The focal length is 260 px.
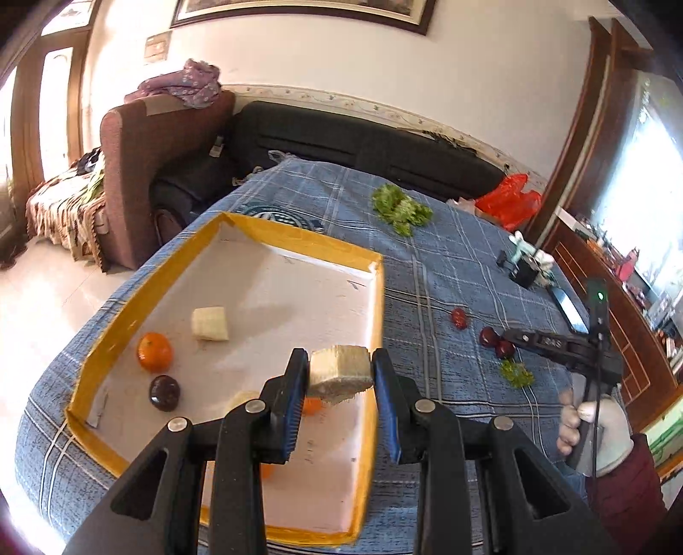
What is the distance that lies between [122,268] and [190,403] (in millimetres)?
1562

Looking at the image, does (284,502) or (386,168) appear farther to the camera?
(386,168)

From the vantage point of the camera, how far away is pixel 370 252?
13.26 inches

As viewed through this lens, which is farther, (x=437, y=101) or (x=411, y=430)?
(x=437, y=101)

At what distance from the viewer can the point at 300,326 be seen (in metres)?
0.273

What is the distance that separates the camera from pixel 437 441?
6.2cm

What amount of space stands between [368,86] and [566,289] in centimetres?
157.6

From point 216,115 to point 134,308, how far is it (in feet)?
5.153

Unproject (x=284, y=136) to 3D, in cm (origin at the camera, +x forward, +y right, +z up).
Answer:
(134.9, -33.1, 89.4)

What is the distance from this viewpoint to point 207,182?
1.123m

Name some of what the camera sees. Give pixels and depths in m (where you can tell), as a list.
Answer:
- dark plum (164, 392): 0.159 m
- mandarin (153, 351): 0.176 m
- blue plaid worktop (461, 264): 0.453 m
- pale banana chunk (209, 323): 0.216 m
- yellow-rimmed tray (375, 273)

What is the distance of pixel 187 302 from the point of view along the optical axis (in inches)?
9.91

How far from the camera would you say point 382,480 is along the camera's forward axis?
170 mm

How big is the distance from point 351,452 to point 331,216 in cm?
38.7

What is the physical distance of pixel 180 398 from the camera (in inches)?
6.98

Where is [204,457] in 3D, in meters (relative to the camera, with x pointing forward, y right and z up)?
(0.062, -0.043, -0.054)

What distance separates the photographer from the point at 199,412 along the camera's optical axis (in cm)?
17.5

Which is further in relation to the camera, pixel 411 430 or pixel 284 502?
pixel 284 502
